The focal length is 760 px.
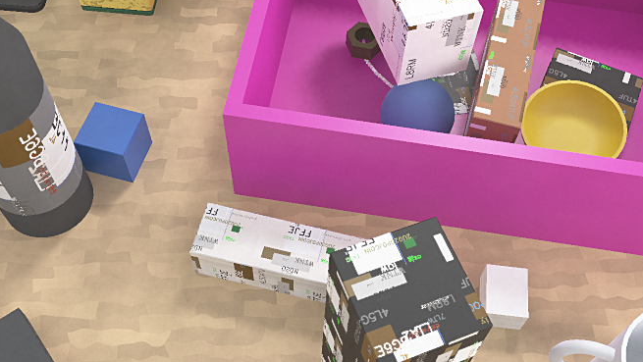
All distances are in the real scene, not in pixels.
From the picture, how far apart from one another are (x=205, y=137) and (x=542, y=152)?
308 millimetres

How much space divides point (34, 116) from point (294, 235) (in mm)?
213

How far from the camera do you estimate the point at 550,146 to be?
67.8cm

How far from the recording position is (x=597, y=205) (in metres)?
0.598

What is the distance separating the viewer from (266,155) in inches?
24.14

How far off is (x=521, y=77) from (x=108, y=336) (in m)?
0.400

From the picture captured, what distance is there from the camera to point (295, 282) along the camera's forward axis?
60.2cm

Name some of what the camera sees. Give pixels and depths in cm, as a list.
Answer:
- box (416, 9): 60.9 cm
- cube (113, 141): 64.8 cm
- ball (418, 107): 64.9 cm

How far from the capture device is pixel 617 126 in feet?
2.178

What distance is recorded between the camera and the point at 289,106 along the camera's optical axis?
28.51 inches

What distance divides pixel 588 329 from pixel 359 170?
231 mm

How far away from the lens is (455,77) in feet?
2.448

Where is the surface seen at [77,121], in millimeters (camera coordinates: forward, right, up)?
(713, -227, 55)

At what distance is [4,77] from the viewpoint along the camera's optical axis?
0.495m

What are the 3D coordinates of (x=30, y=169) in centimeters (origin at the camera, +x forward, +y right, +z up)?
(56.7, -21.5, 0.9)
